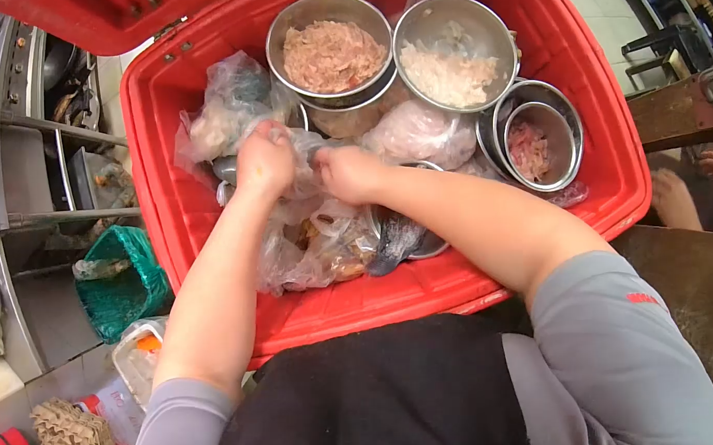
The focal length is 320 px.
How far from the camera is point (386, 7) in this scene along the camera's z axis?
417 millimetres

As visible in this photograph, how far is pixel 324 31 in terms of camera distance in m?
0.399

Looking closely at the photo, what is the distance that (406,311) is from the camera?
1.106ft

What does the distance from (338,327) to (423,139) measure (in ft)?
0.937

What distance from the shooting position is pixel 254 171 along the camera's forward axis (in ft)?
1.145

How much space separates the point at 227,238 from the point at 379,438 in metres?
0.245

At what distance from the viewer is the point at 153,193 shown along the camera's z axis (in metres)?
0.342

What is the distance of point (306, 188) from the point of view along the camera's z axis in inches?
17.97

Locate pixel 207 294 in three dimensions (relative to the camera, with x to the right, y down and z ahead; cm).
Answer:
(-14.9, 7.1, 28.8)

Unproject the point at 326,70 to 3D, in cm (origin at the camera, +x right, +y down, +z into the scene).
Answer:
(-3.8, -21.4, 41.0)

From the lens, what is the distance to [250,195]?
13.22 inches

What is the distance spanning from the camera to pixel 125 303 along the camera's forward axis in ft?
3.175

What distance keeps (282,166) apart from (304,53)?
18.5cm

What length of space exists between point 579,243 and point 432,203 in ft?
0.535

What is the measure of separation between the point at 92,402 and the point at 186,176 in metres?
0.877

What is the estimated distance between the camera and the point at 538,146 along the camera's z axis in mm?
438

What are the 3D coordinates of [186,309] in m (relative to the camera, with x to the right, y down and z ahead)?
(-0.172, 0.086, 0.281)
